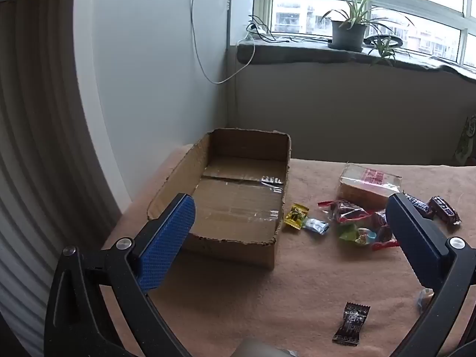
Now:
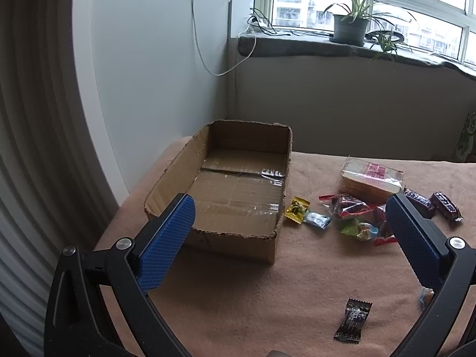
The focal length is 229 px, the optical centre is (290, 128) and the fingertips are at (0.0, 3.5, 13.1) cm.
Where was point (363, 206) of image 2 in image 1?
[361, 212]
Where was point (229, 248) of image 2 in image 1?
[230, 254]
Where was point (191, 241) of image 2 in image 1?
[192, 247]
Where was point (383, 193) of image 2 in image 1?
[381, 199]
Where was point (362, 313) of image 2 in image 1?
[360, 316]
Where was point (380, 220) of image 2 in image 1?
[378, 225]
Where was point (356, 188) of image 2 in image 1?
[355, 194]
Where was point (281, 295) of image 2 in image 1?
[281, 299]
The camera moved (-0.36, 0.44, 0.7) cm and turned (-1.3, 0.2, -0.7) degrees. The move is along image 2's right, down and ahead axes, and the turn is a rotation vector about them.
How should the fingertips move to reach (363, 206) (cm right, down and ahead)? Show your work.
Match in image 1: (361, 212)
Lens distortion: small
Corrected for the turn = (361, 212) rotated by (1.3, -0.2, 0.7) degrees = (359, 207)
Shift in x = 359 - 363 = -4 px, too small to triangulate
Depth: about 30.4 cm
Right of the camera: about 10.5 cm
Down from the camera: about 11.2 cm
From the fingertips = (right, down, depth) - fingertips = (10.5, 11.2, 30.4) - (0.0, 3.5, 13.1) = (10.5, 7.7, 17.3) cm
Between the fingers? no
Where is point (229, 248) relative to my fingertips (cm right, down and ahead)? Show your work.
Match in image 1: (230, 254)
Lens distortion: too large to triangulate
Depth: about 22.6 cm
Right of the camera: about -6.9 cm
Down from the camera: about 13.5 cm
From the fingertips = (right, down, depth) - fingertips = (-6.9, 13.5, 22.6) - (0.0, 3.5, 13.1) = (-6.9, 10.0, 9.5) cm
Between the fingers? no
